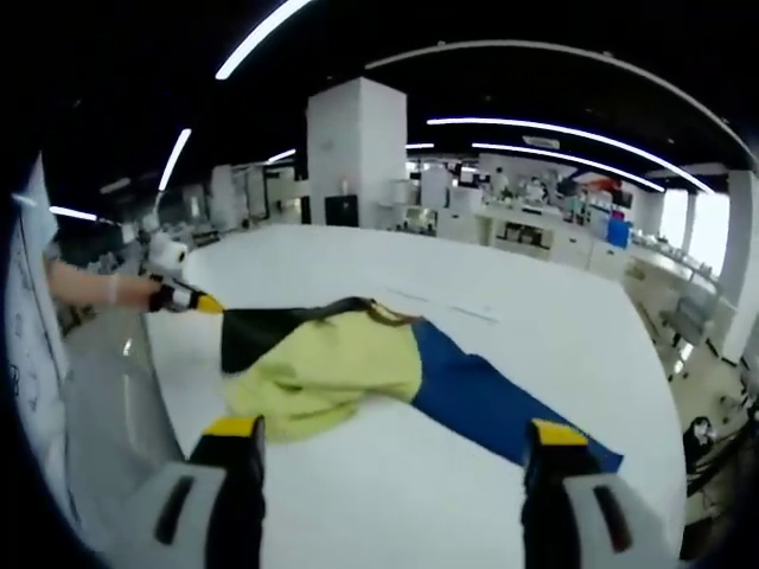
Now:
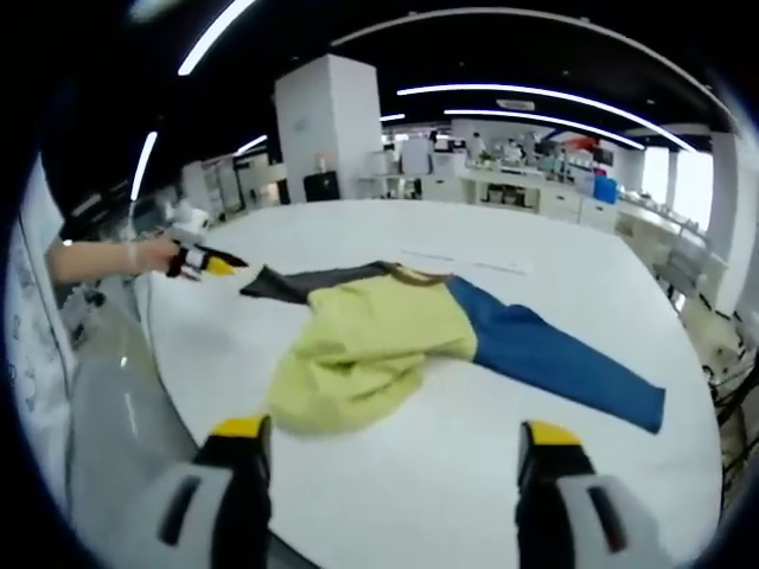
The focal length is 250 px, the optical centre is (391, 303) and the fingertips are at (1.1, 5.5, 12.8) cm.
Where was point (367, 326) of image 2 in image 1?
[324, 357]
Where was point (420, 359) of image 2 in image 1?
[359, 395]
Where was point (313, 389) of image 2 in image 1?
[262, 402]
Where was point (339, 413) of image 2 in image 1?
[276, 426]
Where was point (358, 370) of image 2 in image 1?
[303, 394]
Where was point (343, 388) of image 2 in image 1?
[285, 406]
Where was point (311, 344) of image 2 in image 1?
[271, 365]
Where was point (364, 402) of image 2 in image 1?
[298, 422]
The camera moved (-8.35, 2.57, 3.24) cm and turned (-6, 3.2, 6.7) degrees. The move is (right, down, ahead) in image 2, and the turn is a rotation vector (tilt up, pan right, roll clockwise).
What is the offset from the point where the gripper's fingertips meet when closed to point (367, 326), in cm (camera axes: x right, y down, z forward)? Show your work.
In image 1: (324, 357)
Lens distortion: small
Without the rotation = (324, 357) rotated by (6, -3.2, -6.7) degrees = (315, 339)
Parallax in x = 315 - 367 = -52 px
Pixels from centre = 315 - 391 = -76 px
Depth = (focal length · move right - pixels from centre · move ahead) / parallax = (250 · (-8.35) - (-76) · 3.24) / (-52) = (-2087.5 - (-246.24)) / (-52) = -1841.26 / (-52) = 35.4 cm
Right of the camera = (x - centre x) · depth / focal length = (367 - 391) · 35.4 / 250 = -3.4 cm
Down from the camera = (y - centre y) · depth / focal length = (326 - 303) · 35.4 / 250 = 3.3 cm
Offset = (right, down, depth) - fingertips = (-3.4, 3.3, 35.4) - (1.1, 5.5, 12.8) = (-4.5, -2.2, 22.6) cm
Is that point where the fingertips would close? no
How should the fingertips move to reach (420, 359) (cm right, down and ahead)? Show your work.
In image 1: (359, 395)
Lens distortion: small
Without the rotation = (359, 395) rotated by (6, -3.2, -6.7) degrees = (355, 371)
Parallax in x = 355 - 420 = -65 px
Pixels from centre = 355 - 391 = -36 px
Depth = (focal length · move right - pixels from centre · move ahead) / parallax = (250 · (-8.35) - (-36) · 3.24) / (-65) = (-2087.5 - (-116.64)) / (-65) = -1970.86 / (-65) = 30.3 cm
Right of the camera ≈ 3.6 cm
Down from the camera ≈ 7.0 cm
Offset = (right, down, depth) - fingertips = (3.6, 7.0, 30.3) - (1.1, 5.5, 12.8) = (2.5, 1.5, 17.5) cm
Is that point where the fingertips would close? no
